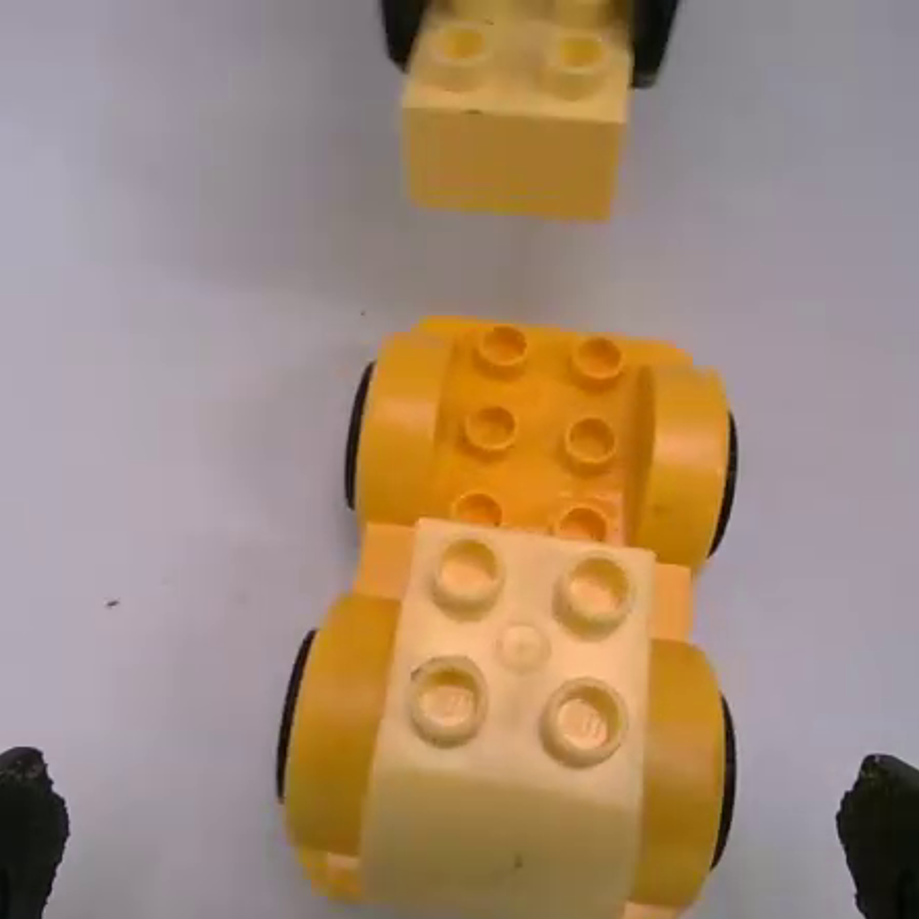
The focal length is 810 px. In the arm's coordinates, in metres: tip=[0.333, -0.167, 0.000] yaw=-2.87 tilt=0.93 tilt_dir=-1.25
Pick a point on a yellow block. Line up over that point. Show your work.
Yellow block: at (517, 88)
Where the gripper would land: (449, 799)
Error right in the image: about 0.012 m
Error up in the image: about 0.091 m
Image right, in the arm's axes = (cos(yaw), sin(yaw)) = (cos(-2.87), sin(-2.87)) = (-0.963, -0.268)
Image up, in the arm's axes = (-sin(yaw), cos(yaw)) = (0.268, -0.963)
Move = error right * image right + error up * image up = 0.012 * (-0.963, -0.268) + 0.091 * (0.268, -0.963) = (0.013, -0.091) m
Target = tip + move = (0.333, -0.167) + (0.013, -0.091) = (0.346, -0.258) m
Length of the move = sqrt(0.013^2 + (-0.091)^2) = 0.092 m
Already lined up (within 0.02 m)? 0.092 >= 0.02, so no
